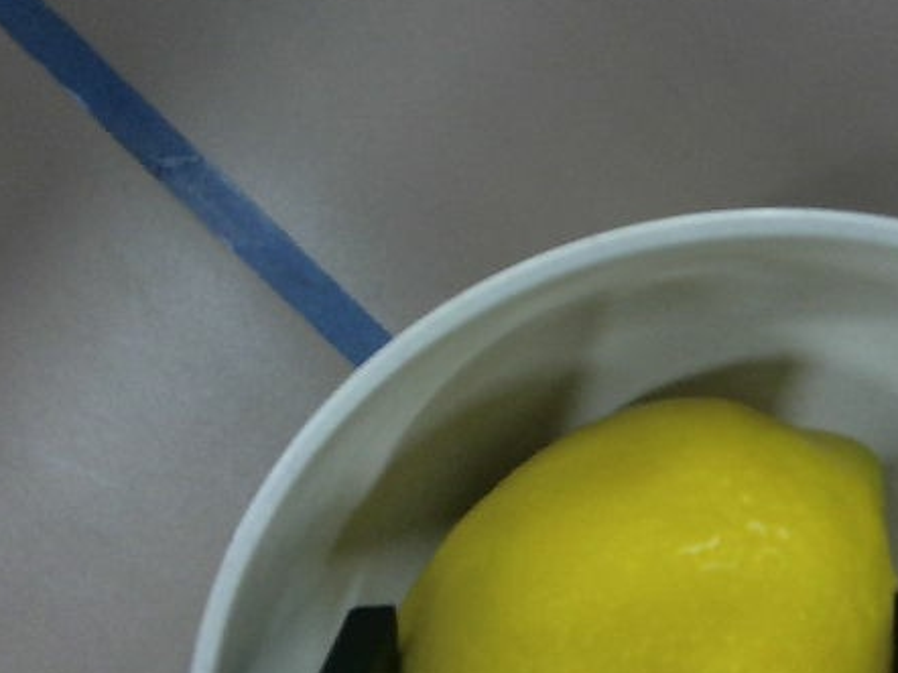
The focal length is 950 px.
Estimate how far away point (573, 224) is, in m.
0.184
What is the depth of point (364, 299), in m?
0.188
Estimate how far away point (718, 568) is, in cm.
13.4
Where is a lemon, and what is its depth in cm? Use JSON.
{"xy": [661, 608], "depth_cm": 13.3}
